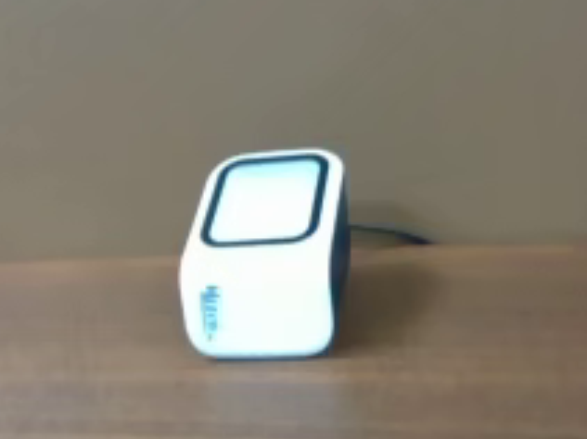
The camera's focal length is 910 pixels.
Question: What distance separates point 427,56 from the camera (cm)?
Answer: 59.7

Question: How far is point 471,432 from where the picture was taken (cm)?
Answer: 43.2

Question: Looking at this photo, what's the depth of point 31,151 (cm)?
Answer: 70.1

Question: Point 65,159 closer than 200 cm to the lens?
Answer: yep

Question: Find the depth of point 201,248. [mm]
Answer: 535

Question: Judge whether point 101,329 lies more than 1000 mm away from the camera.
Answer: nope

